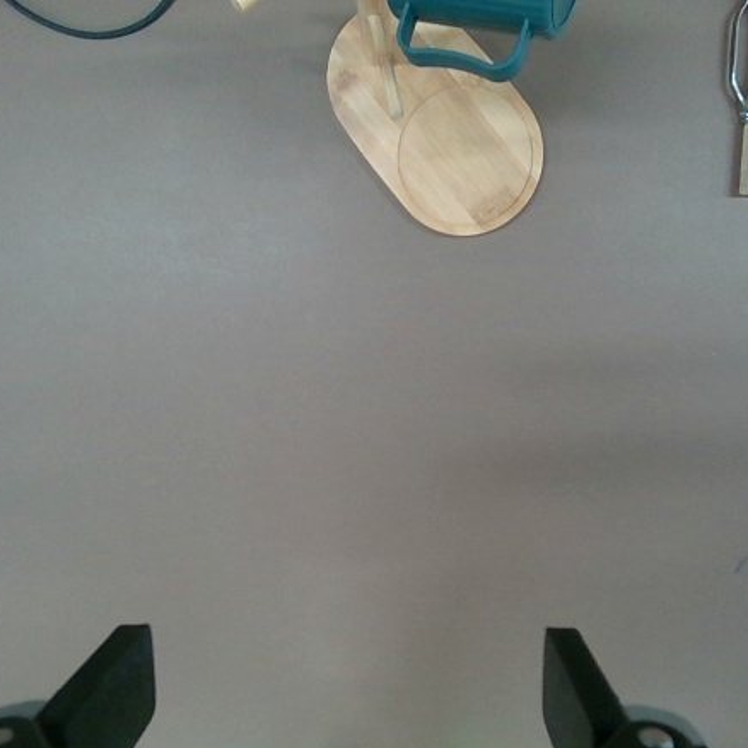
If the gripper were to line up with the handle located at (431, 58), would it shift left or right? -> Right
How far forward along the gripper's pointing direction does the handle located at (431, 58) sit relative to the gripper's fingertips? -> 23.0 cm
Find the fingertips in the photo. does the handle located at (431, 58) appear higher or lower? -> Higher
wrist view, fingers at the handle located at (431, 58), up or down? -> Up
